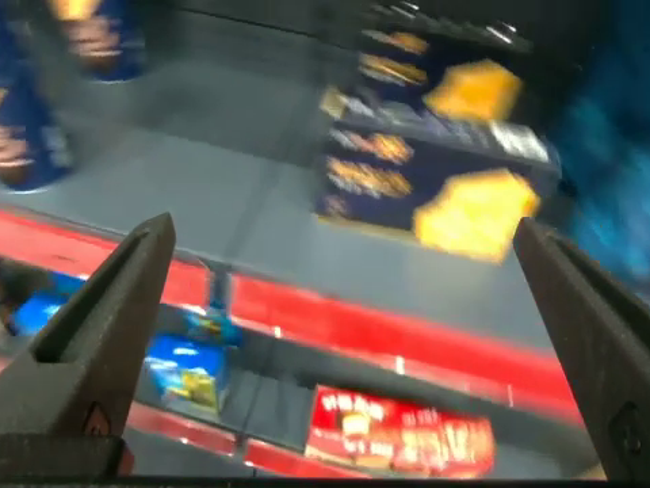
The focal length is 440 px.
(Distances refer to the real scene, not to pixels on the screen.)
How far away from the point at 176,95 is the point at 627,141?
1.442ft

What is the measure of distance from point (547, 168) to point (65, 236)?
1.226ft

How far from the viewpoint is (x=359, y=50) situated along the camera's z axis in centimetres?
46.4

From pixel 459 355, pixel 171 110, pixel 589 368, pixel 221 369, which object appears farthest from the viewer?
pixel 221 369

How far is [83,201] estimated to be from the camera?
372mm

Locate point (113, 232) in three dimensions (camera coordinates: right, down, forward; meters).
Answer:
(-0.173, -0.009, 0.356)

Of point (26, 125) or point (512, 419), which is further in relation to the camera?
point (512, 419)

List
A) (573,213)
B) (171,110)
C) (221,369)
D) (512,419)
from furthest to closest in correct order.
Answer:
1. (512,419)
2. (221,369)
3. (171,110)
4. (573,213)

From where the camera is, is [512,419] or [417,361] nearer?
[417,361]

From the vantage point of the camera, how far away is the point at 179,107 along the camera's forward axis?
0.472 meters

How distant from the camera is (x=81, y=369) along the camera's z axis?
2.91 inches

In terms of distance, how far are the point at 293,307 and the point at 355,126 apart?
143mm

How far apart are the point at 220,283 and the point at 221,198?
0.285ft

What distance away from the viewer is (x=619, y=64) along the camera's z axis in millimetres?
381

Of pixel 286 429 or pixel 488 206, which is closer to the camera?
pixel 488 206

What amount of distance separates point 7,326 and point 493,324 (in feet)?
2.374

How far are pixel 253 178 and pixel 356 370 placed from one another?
1.444 feet

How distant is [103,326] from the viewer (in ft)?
0.275

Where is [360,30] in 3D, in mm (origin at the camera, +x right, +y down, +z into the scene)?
(36, -217, 447)

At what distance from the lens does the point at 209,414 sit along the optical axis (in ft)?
2.141

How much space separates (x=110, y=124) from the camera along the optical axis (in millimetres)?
442

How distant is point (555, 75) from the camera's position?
1.538 feet

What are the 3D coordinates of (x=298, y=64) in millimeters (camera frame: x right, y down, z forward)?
(-32, -215, 526)
